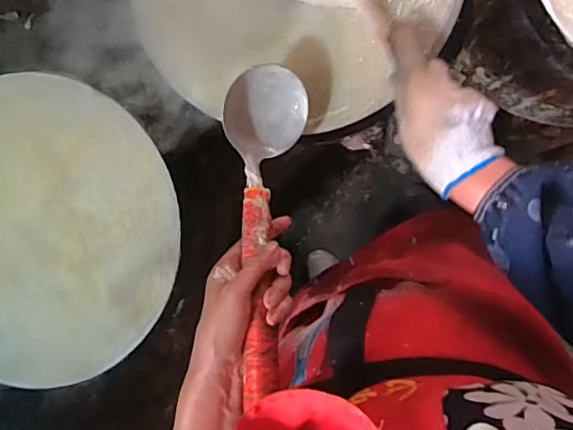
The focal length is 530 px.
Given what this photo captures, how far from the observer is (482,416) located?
314 millimetres

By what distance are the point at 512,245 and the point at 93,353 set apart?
0.47 meters

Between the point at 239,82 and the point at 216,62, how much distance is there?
0.10 meters

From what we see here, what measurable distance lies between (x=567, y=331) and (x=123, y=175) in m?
0.48

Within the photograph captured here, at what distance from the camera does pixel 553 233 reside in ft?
1.49

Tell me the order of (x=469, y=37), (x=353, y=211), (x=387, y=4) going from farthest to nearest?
(x=353, y=211), (x=469, y=37), (x=387, y=4)

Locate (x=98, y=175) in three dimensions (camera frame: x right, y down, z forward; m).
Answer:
(-0.226, -0.047, 0.629)

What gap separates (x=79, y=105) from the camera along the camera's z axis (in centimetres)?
63.4

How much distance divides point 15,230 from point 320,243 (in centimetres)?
96.6

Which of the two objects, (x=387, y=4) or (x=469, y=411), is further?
(x=387, y=4)

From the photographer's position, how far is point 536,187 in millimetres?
453

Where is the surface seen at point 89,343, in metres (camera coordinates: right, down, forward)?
(-0.234, 0.152, 0.630)

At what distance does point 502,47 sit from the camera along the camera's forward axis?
2.429ft

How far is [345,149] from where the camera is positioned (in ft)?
4.67

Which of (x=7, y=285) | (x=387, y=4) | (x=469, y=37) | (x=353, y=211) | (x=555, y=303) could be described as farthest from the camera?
(x=353, y=211)

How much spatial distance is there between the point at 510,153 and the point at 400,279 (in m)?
0.74

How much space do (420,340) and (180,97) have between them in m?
0.36

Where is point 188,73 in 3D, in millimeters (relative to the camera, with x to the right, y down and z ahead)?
(-113, -163, 598)

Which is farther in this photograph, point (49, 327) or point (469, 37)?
point (469, 37)

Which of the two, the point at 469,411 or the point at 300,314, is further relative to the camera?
the point at 300,314

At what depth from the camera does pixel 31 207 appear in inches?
25.20

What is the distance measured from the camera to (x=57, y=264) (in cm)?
62.9

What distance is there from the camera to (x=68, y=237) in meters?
0.63
